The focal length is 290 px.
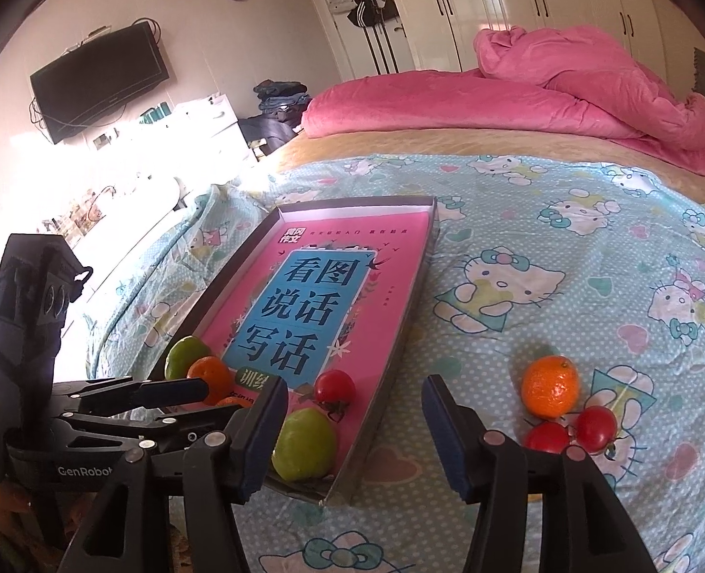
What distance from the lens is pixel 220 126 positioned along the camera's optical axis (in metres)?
1.273

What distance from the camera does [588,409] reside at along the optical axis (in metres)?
0.131

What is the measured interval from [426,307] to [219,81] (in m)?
2.166

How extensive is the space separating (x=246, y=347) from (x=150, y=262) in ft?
1.441

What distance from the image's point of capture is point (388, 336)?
0.749ft

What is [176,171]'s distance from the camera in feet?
3.741

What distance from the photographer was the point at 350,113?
0.710 meters

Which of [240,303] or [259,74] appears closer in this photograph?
[240,303]

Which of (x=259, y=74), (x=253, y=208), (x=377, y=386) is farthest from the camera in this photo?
(x=259, y=74)

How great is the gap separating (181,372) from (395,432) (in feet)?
0.627

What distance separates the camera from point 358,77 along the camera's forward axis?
8.983 ft

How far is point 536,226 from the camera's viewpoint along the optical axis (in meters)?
0.281

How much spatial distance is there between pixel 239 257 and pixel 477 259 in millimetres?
274

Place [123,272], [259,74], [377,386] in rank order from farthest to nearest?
[259,74], [123,272], [377,386]

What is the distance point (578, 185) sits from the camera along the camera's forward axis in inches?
12.21

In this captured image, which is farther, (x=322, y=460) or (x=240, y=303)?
(x=240, y=303)

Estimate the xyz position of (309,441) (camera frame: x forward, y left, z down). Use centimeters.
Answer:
(15.0, 2.5, 8.8)

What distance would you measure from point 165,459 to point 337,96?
0.937m

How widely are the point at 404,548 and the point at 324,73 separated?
3.418 metres

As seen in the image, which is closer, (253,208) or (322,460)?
(322,460)

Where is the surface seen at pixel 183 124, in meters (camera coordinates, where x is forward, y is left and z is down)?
(1.105, 0.833, -0.817)

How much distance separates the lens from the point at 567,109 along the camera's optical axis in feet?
1.430

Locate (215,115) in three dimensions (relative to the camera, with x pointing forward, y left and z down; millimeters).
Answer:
(1227, 719, -908)
